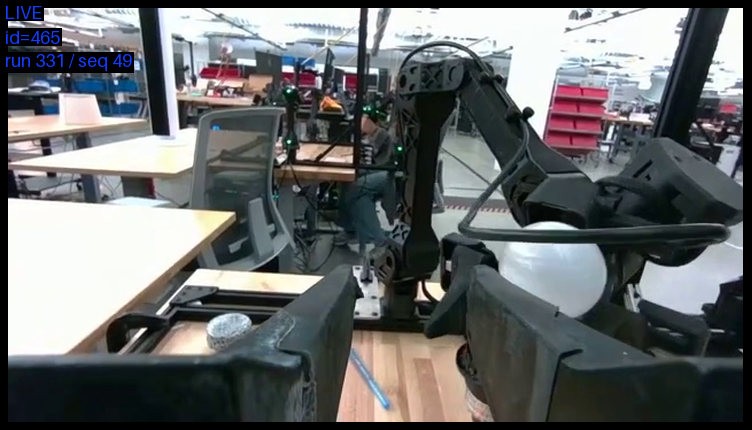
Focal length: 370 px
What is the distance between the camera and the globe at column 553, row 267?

23.3 centimeters

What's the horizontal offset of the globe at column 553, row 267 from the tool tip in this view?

10.0 centimeters to the right

